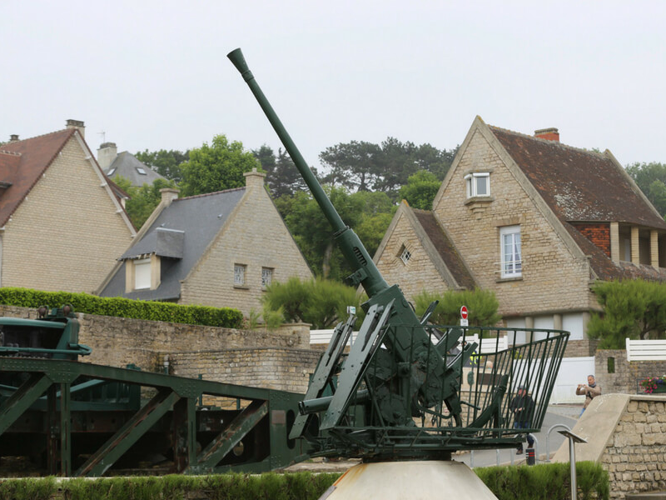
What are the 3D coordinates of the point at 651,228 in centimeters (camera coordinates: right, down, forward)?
(1094, -73, 3742)

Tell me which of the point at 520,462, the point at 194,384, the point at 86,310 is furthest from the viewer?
the point at 86,310

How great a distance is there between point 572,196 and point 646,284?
6622mm

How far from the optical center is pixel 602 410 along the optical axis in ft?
47.6

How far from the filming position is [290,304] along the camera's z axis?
34248 millimetres

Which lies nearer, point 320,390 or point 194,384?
point 320,390

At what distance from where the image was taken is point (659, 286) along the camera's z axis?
31.5m

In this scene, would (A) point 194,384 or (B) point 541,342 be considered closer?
(B) point 541,342

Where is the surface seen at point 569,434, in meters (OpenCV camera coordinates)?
(2.20, 1.71, 10.13)

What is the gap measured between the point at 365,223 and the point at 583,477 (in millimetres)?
42848

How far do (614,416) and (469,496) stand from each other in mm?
8359

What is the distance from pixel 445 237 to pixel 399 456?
3173 centimetres

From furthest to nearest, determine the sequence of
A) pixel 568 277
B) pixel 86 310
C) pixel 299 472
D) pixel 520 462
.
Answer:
pixel 568 277 → pixel 86 310 → pixel 520 462 → pixel 299 472

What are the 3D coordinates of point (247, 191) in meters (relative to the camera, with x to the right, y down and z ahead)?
(-3.24, -2.23, 41.37)

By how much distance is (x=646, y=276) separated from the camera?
36141 mm

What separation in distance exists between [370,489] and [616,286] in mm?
26354

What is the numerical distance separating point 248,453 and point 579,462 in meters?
4.17

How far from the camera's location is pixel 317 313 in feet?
110

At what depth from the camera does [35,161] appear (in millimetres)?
41170

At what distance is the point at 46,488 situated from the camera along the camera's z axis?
9.10 m

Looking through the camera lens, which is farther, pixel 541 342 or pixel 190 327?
pixel 190 327

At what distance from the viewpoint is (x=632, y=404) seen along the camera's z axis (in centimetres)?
1454

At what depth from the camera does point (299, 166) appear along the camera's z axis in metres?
8.30
